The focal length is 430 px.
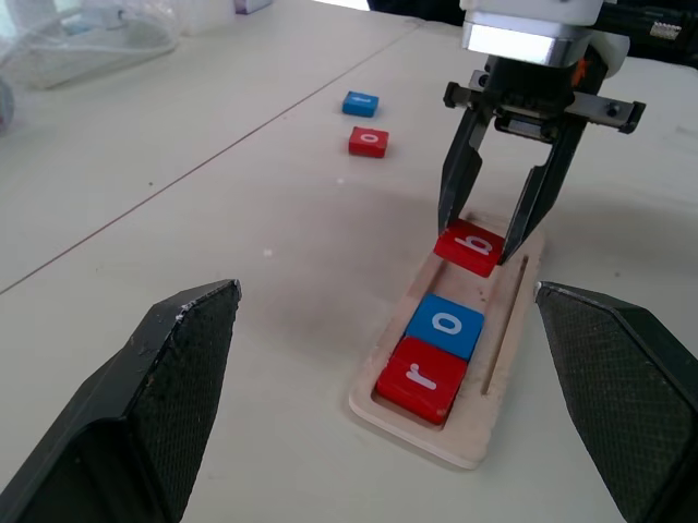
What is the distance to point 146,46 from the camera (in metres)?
0.443

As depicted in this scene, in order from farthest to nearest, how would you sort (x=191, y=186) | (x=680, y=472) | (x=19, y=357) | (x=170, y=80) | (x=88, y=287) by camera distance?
(x=170, y=80) > (x=191, y=186) > (x=88, y=287) > (x=19, y=357) > (x=680, y=472)

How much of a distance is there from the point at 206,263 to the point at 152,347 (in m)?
0.167

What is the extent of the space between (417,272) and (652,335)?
6.46 inches

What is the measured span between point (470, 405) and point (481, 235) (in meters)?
0.088

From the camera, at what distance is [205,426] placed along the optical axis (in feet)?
0.262

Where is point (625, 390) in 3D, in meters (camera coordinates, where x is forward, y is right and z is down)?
(0.071, 0.046, 0.021)

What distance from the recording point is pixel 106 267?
22.0 centimetres

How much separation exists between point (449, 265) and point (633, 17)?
0.134m

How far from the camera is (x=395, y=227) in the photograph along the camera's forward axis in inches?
10.32

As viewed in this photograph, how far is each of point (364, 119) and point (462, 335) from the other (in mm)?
245

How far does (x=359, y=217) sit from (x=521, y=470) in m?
0.162

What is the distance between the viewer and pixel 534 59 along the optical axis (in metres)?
0.147

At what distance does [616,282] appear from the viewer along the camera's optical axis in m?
0.241

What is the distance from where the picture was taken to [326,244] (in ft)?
0.805

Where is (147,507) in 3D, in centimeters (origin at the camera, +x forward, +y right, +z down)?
(6.3, -2.9, 3.6)

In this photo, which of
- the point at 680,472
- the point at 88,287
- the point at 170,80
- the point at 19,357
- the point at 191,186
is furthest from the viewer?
the point at 170,80

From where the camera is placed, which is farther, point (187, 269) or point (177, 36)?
point (177, 36)

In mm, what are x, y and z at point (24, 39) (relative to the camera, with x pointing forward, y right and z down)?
(352, -266, -186)

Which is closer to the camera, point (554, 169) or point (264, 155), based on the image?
point (554, 169)

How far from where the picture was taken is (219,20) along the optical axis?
0.539 meters

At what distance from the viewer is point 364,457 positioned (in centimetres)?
15.9
